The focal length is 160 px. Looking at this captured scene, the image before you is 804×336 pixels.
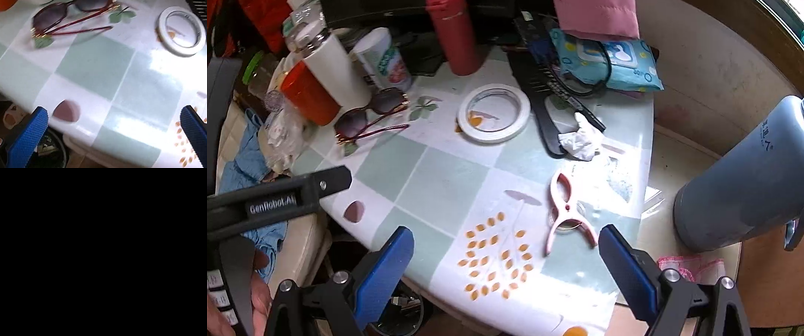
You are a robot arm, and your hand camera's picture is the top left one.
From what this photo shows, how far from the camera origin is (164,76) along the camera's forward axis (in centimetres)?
25.6

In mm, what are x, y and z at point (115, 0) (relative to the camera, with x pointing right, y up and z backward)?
(22, 160, -282)

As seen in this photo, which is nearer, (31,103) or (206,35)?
(31,103)

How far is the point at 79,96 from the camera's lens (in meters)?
0.244

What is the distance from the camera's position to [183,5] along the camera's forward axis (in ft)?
0.947

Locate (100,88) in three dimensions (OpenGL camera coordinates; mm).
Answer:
(-5, -6, -249)

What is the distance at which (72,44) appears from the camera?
262 mm

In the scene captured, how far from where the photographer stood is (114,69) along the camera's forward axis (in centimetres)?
25.6

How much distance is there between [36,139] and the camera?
96 millimetres

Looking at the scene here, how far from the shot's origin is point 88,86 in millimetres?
248

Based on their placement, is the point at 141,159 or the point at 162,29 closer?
the point at 141,159

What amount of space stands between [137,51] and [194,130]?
196mm

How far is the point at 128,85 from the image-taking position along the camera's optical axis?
9.92 inches

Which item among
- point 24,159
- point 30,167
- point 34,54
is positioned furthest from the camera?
point 30,167

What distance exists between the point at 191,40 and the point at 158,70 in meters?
0.099

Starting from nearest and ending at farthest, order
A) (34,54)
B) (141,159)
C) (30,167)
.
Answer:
(141,159), (34,54), (30,167)

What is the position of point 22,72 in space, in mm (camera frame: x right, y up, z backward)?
(-136, 15, -247)

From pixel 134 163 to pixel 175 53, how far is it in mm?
200

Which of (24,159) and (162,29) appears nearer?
(24,159)

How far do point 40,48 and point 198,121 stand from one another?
0.254m

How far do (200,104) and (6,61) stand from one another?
1.153 feet

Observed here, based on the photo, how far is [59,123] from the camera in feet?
0.758
